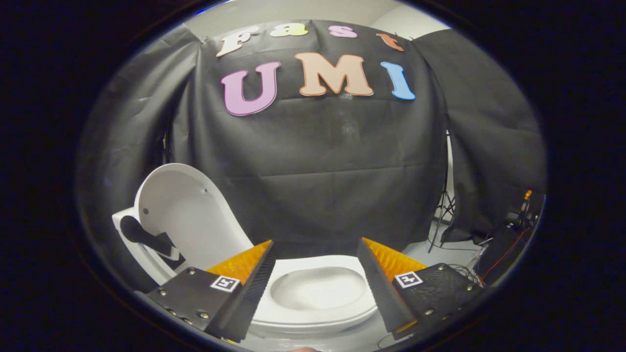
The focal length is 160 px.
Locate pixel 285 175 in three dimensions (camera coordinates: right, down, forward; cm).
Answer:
(-13.3, -3.3, 67.0)

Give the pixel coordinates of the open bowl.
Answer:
[318,289]

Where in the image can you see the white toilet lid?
[183, 214]

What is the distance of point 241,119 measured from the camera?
2.013 ft

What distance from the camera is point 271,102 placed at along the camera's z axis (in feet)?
1.988

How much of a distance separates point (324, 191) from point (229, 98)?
68.8cm

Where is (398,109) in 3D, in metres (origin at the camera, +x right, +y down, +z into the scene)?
(0.424, -0.436, 0.672)

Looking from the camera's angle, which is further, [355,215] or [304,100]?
[355,215]

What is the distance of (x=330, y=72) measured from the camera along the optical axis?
59.1 cm

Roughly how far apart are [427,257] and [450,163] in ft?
2.504

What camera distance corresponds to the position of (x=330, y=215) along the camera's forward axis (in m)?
0.708

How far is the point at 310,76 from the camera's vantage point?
586 millimetres

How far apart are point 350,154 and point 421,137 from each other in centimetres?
42.3

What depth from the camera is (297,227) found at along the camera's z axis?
71.4 centimetres

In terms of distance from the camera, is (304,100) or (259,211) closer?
(304,100)

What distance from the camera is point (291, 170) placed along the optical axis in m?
0.670

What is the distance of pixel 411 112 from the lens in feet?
2.211

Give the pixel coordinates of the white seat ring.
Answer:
(318,315)

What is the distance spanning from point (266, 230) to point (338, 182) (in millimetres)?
425

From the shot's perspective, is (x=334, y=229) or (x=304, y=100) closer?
(x=304, y=100)
